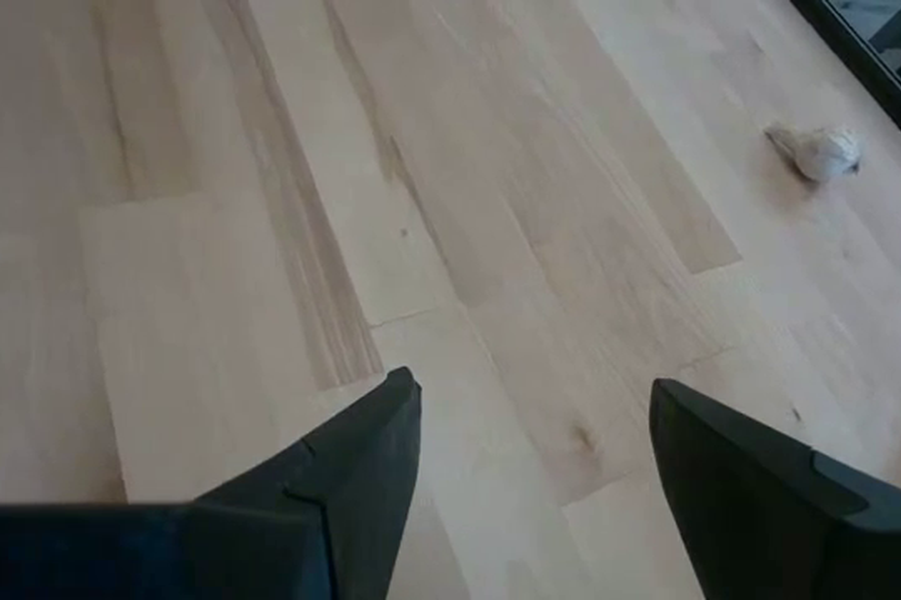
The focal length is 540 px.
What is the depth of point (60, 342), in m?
0.186
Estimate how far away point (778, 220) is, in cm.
36.4
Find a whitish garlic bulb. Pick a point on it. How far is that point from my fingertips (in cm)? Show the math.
Where the fingertips would meet: pixel (544, 393), depth: about 10.9 cm
Whitish garlic bulb: pixel (820, 150), depth: about 37.9 cm
Ahead = object depth - fingertip depth = 37.9 - 10.9 = 27.0 cm
Right of the fingertips: about 22.1 cm
Down from the fingertips: about -12.5 cm
Total distance = sqrt(ahead^2 + right^2 + down^2) = sqrt(27.0^2 + 22.1^2 + (-12.5)^2) = 37.1 cm
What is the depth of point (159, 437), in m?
0.182
